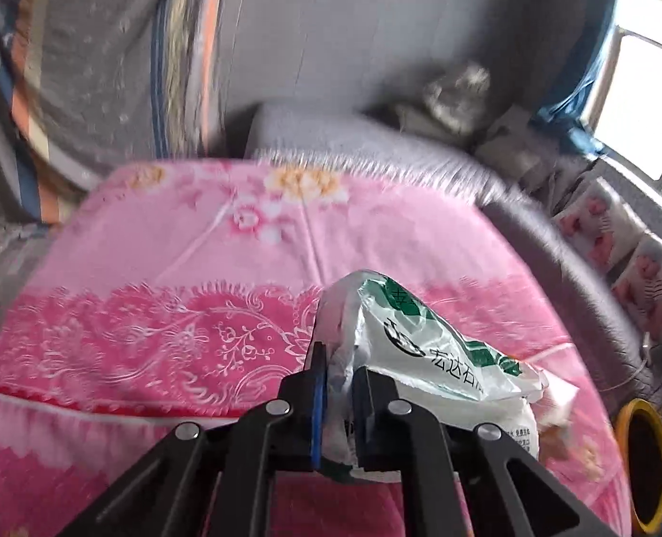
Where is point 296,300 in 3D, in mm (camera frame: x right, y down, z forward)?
(-32, 29, 269)

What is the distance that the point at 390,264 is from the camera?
33.5cm

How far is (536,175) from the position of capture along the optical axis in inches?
50.32

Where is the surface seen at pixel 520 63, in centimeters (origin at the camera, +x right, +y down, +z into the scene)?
(145.0, -161.6, 149.7)

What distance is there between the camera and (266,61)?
53.41 inches

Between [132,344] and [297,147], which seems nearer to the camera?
[132,344]

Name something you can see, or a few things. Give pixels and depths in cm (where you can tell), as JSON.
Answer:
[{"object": "pink flowered bedspread", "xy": [172, 261], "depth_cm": 26.8}, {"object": "yellow-rimmed round bin", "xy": [645, 467]}]

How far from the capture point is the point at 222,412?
0.176 metres

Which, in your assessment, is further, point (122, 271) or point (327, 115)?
point (327, 115)

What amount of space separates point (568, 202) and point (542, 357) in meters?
1.391

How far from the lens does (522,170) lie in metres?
1.307

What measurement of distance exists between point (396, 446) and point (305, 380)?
0.128 feet

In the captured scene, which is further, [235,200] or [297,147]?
[297,147]

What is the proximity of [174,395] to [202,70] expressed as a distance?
1.262 metres

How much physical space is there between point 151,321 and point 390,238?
0.292 meters

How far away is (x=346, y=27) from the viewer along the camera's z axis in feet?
4.252

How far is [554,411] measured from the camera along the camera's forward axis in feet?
0.572

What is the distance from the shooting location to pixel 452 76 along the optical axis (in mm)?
1372
